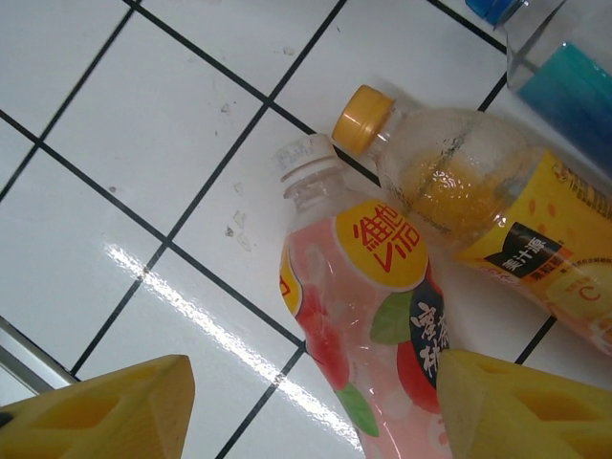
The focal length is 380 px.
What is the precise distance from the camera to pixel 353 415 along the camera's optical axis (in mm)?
160

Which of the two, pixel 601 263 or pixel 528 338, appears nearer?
pixel 601 263

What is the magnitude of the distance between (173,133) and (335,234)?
12.6 cm

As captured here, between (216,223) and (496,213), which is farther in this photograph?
(216,223)

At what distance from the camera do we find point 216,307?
0.218 metres

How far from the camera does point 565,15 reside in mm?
205

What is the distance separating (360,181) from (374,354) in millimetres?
100

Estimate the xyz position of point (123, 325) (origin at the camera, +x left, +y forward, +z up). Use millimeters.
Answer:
(107, 221, -54)

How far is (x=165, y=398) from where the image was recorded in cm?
7.8

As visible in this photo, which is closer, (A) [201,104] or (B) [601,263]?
(B) [601,263]

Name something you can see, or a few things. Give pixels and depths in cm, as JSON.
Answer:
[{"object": "pink bottle", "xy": [363, 316], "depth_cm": 14.9}]

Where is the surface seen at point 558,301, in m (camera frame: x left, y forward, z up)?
(-0.109, 0.161, -0.029)

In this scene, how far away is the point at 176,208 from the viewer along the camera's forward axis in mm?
219

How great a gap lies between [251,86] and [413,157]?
0.107m

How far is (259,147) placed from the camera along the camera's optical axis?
21.6cm

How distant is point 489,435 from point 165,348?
192 millimetres

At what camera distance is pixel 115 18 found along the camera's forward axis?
0.729ft

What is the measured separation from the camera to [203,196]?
0.218m
